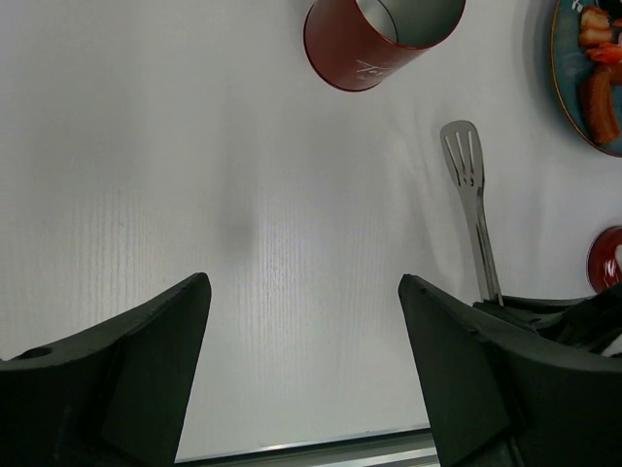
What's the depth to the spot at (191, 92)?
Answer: Its depth is about 29.4 centimeters.
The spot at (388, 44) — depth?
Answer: The depth is 23.9 centimeters.
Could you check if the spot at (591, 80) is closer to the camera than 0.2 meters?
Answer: no
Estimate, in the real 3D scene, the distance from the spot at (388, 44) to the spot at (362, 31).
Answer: Roughly 1.9 centimeters.
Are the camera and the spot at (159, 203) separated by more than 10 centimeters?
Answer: yes
